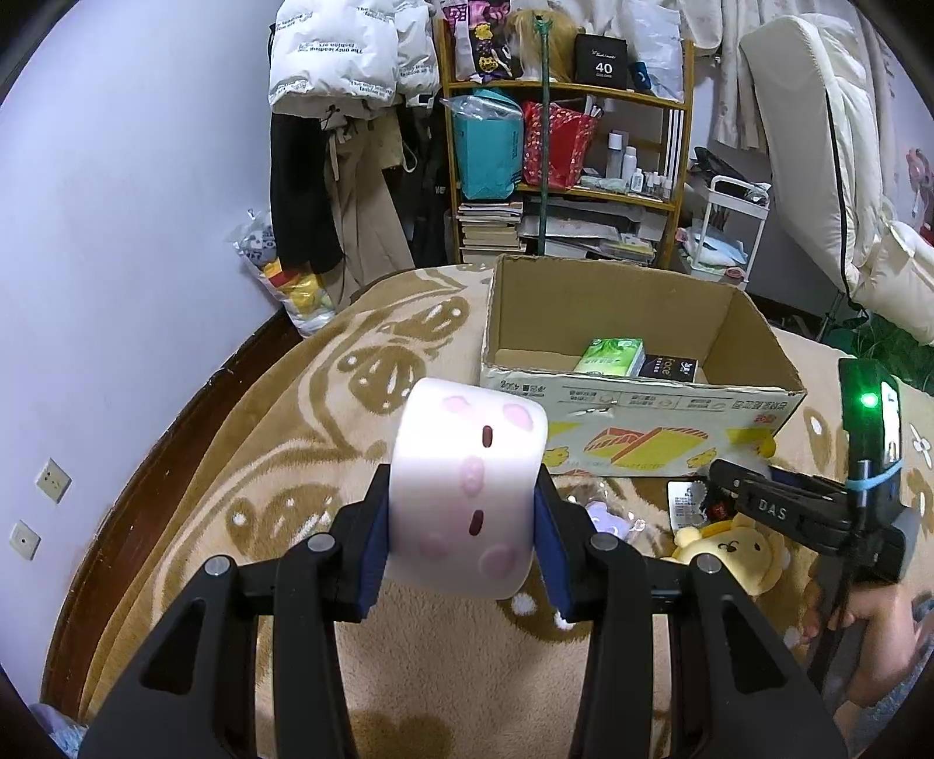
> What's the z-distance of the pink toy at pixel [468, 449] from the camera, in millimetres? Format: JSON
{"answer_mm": 107}
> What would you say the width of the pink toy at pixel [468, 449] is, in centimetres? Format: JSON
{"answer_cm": 4.3}
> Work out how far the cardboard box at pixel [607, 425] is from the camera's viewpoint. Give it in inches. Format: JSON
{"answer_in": 8.5}
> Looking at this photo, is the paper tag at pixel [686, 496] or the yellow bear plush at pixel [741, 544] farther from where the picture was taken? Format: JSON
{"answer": "paper tag"}
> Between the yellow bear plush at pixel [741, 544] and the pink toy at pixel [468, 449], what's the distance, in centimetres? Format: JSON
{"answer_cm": 21.5}
